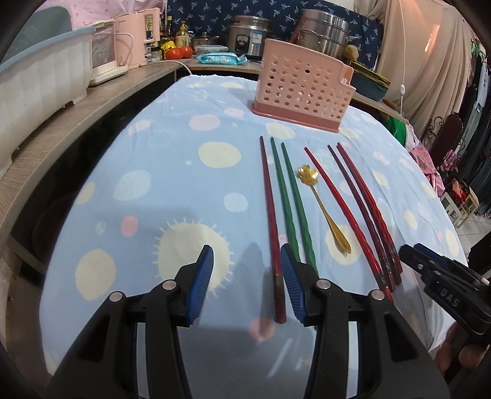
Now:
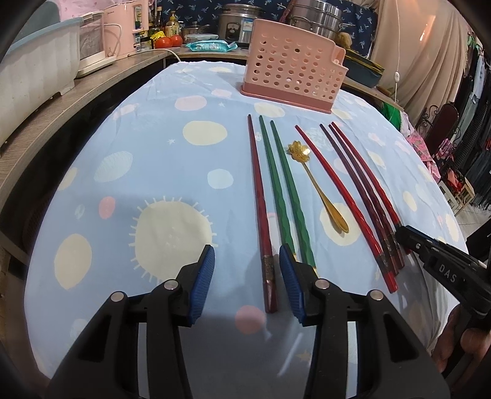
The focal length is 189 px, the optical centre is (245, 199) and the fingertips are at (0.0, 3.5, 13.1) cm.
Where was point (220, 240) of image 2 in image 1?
[237, 259]
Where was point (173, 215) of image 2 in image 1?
[194, 237]
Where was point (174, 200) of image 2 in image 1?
[194, 223]
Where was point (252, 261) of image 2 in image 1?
[265, 280]
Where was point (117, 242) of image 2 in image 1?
[140, 259]
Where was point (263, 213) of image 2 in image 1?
[275, 235]
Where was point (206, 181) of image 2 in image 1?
[222, 204]
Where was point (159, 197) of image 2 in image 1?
[180, 218]
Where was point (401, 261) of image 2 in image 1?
[399, 278]
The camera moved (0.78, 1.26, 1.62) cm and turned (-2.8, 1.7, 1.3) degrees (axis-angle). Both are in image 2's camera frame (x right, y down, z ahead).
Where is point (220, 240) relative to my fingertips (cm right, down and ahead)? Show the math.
Same point in image 1: (237, 259)
Lens distortion: small
Without the rotation = (237, 259) rotated by (2.8, -1.7, -1.3) degrees = (233, 249)
Shift in x = 233 - 220 = 13 px
Pixels from centre = 233 - 245 = -12 px
Depth = (focal length × move right - pixels from centre × move ahead) / shift = (189 × 0.78 - (-12) × 1.62) / 13 = (147.42 - (-19.44)) / 13 = 166.86 / 13 = 12.8 cm
Right of the camera = (x - centre x) × depth / focal length = (220 - 245) × 12.8 / 189 = -1.7 cm
Down from the camera = (y - centre y) × depth / focal length = (240 - 199) × 12.8 / 189 = 2.8 cm
From the fingertips = (right, down, depth) - fingertips = (-1.7, 2.8, 12.8) - (0.0, 3.5, 13.1) = (-1.7, -0.7, -0.3) cm
If I closed now, would that point be between the fingertips? yes
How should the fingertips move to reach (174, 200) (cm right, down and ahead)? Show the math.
Same point in image 1: (194, 223)
Lens distortion: too large to triangulate
Depth by eye ≈ 14.7 cm
Right of the camera ≈ -5.9 cm
Down from the camera ≈ 0.1 cm
From the fingertips = (right, down, depth) - fingertips = (-5.9, 0.1, 14.7) - (0.0, 3.5, 13.1) = (-5.9, -3.4, 1.6) cm
If I closed now, would that point be between the fingertips? no
